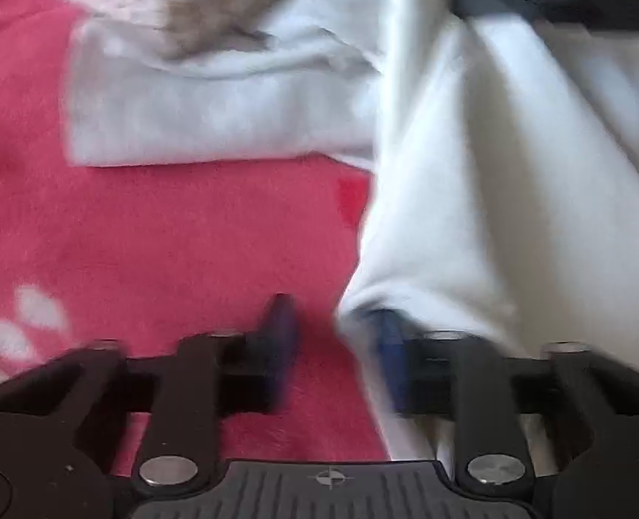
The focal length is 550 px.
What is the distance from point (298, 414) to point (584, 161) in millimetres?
126

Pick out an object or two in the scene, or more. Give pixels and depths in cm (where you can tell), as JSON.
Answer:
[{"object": "white sweatshirt", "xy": [554, 175]}, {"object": "pink bed blanket", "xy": [109, 226], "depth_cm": 16.8}]

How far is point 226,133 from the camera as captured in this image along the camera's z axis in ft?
0.628

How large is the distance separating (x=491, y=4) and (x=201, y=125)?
12.1 centimetres

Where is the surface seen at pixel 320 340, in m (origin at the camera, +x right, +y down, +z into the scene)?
(0.000, 0.024, 0.160)

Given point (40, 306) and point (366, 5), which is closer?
point (40, 306)

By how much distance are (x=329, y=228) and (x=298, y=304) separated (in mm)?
33

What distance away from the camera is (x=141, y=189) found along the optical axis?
178 millimetres

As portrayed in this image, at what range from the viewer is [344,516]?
0.195 feet

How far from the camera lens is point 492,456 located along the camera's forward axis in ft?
0.220

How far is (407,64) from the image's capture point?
0.589 feet

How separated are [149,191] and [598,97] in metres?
0.204

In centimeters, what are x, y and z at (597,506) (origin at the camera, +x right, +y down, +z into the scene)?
(3.2, 3.0, 5.5)

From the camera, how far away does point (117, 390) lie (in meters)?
0.085

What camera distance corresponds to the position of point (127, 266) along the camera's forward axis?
0.162 meters

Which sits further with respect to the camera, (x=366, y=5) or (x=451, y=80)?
(x=366, y=5)

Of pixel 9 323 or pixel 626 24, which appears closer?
pixel 9 323

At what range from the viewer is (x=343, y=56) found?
0.208 metres
